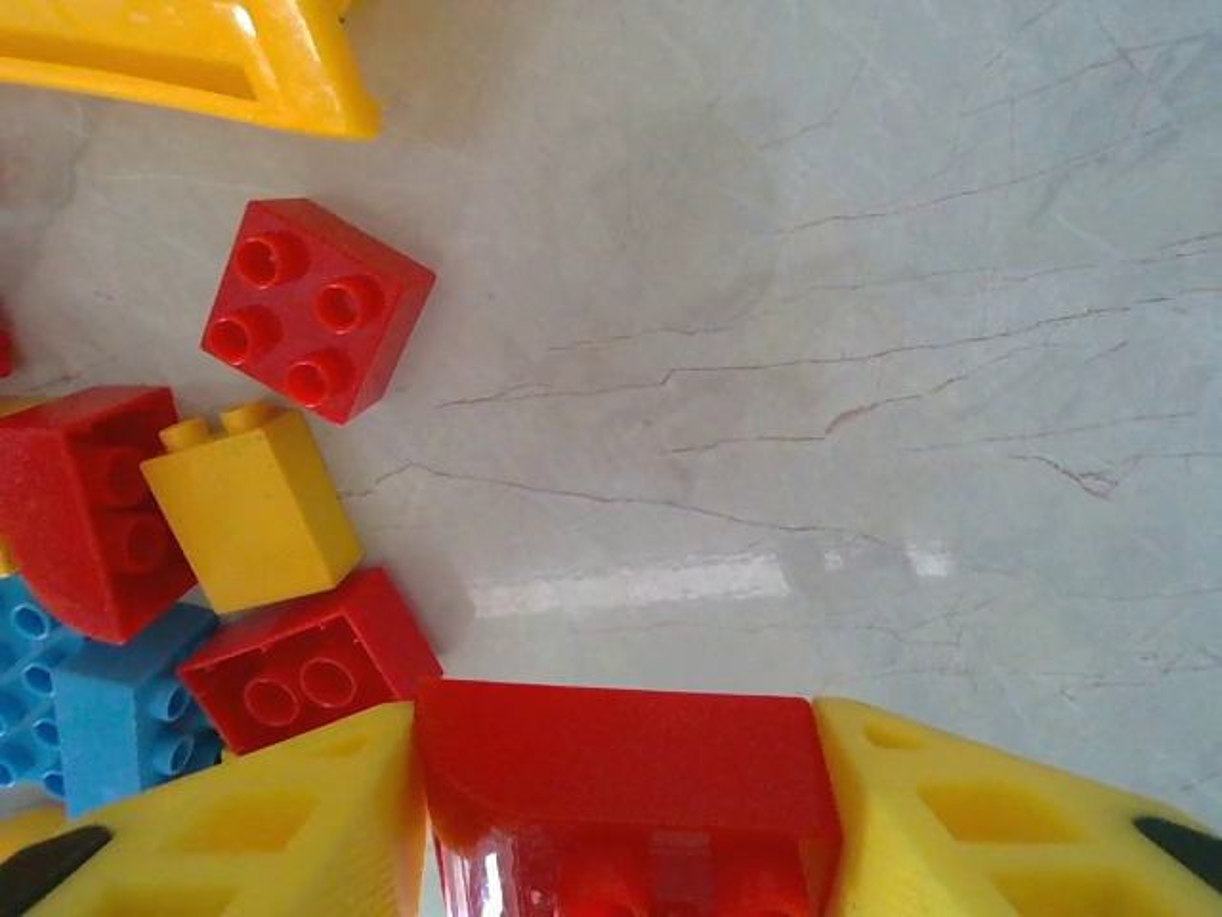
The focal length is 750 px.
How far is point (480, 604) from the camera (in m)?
0.179
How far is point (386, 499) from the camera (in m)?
0.172
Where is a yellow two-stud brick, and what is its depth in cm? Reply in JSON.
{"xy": [249, 497], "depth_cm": 15.7}
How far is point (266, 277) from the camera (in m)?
0.134
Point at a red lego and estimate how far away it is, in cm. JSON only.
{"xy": [319, 304], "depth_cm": 13.3}
